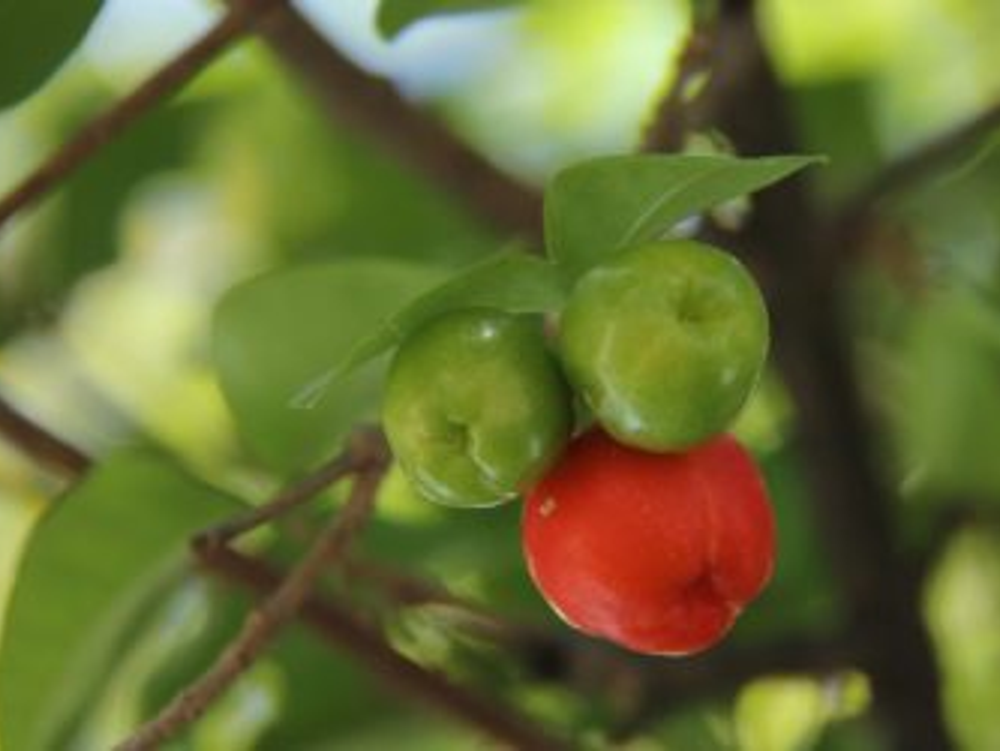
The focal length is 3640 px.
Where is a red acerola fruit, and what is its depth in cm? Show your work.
Pixel: (650, 542)
Endpoints: (524, 536), (773, 548)
Span in the image = √((773 − 524)² + (548 − 536)²) = 249 px
True span ≈ 2.1 cm
Distance = focal length × true span / span in the image = 3640 × 2.1 / 249 = 30.7 cm
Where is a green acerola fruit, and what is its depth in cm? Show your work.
Pixel: (665, 343)
Endpoints: (611, 434), (719, 250)
Span in the image = √((719 − 611)² + (434 − 250)²) = 213 px
True span ≈ 1.7 cm
Distance = focal length × true span / span in the image = 3640 × 1.7 / 213 = 29.1 cm
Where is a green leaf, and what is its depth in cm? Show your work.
Pixel: (644, 199)
Endpoints: (545, 226), (818, 157)
Span in the image = √((818 − 545)² + (226 − 157)²) = 282 px
True span ≈ 2.3 cm
Distance = focal length × true span / span in the image = 3640 × 2.3 / 282 = 29.7 cm
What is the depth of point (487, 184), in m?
0.451
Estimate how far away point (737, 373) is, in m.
0.302
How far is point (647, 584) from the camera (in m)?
0.309
